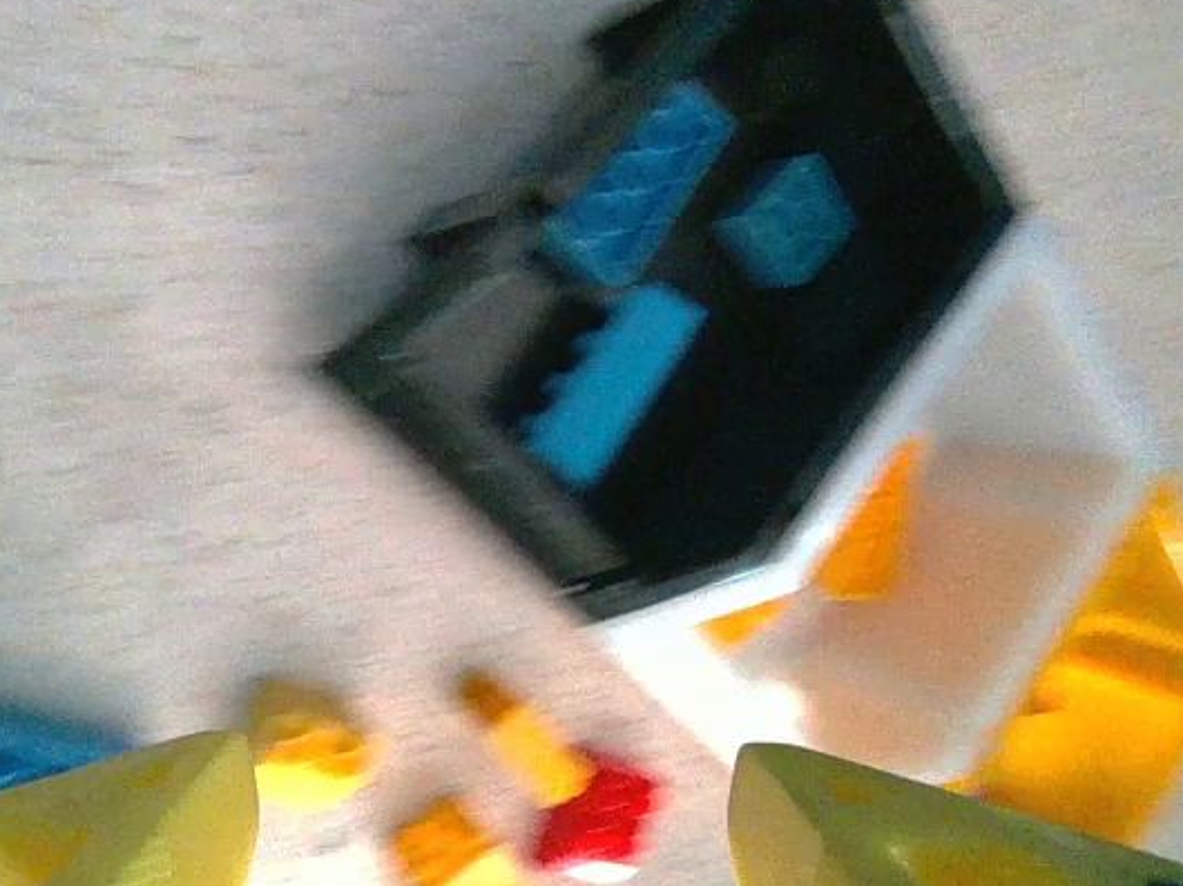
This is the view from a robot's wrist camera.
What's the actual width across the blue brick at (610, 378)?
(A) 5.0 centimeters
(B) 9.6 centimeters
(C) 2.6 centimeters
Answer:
(C)
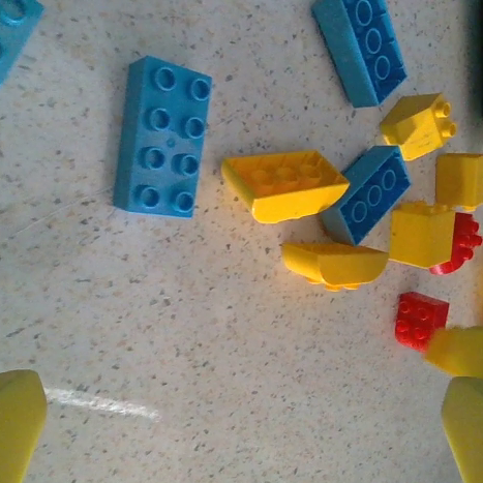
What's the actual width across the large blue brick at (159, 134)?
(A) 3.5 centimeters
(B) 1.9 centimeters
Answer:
(A)
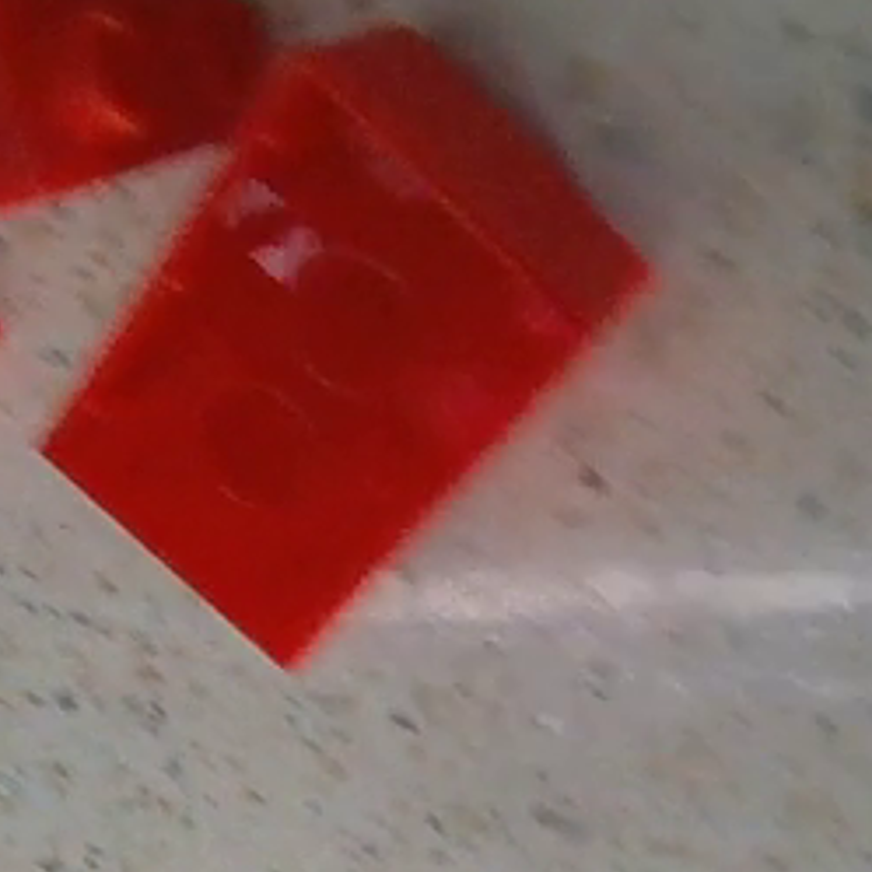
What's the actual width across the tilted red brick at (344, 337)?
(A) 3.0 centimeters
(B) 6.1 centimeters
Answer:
(A)
